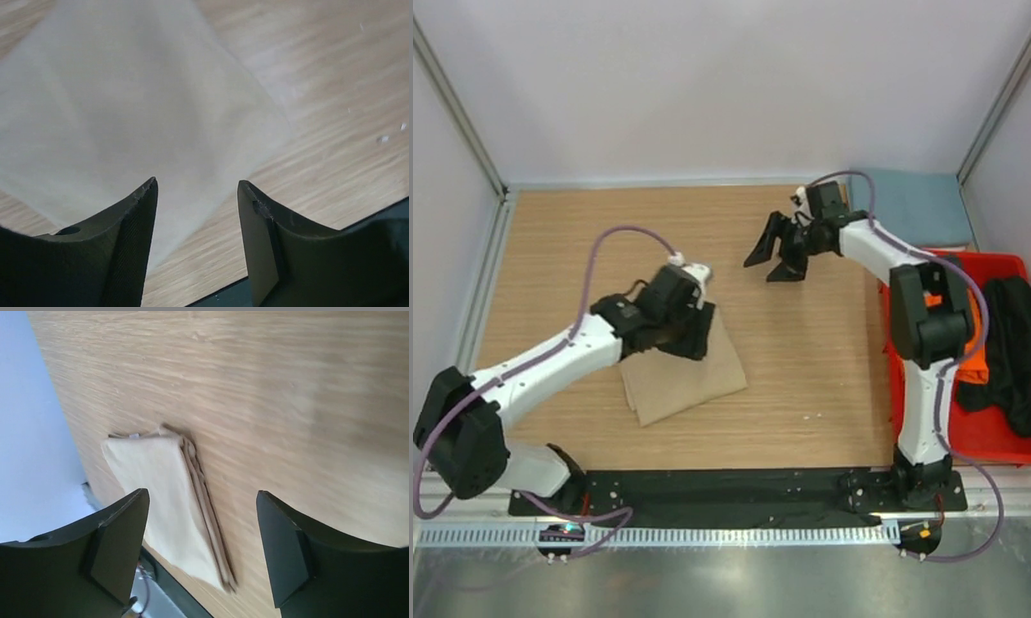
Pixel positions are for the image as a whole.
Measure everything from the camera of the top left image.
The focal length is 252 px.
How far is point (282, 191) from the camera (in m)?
0.287
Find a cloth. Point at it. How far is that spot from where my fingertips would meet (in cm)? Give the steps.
Where the fingertips would meet: pixel (199, 185), depth ≈ 14.9 cm
Cloth: pixel (128, 122), depth ≈ 23.5 cm
Ahead = object depth - fingertip depth = 23.5 - 14.9 = 8.6 cm
Right of the fingertips ≈ -6.9 cm
Down from the fingertips ≈ -4.9 cm
Total distance = √(ahead² + right² + down²) = √(8.6² + (-6.9)² + (-4.9)²) = 12.1 cm
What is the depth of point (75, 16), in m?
0.203
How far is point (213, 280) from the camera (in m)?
0.307
